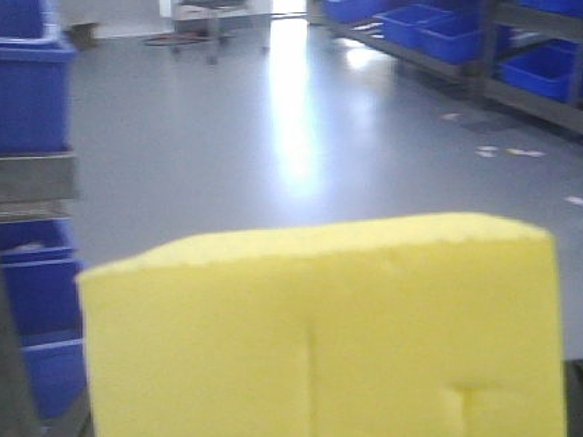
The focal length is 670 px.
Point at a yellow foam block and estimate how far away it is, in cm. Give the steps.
Location: (323, 397)
Edge pixels: (93, 412), (564, 390)
Span in the image = sqrt((564 - 93)^2 + (412 - 390)^2) = 472 px
True span: about 5.8 cm
Depth = focal length * true span / span in the image = 670 * 5.8 / 472 = 8.2 cm
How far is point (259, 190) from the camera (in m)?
2.714
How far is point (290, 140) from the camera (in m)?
3.257
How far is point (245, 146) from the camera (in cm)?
315.2
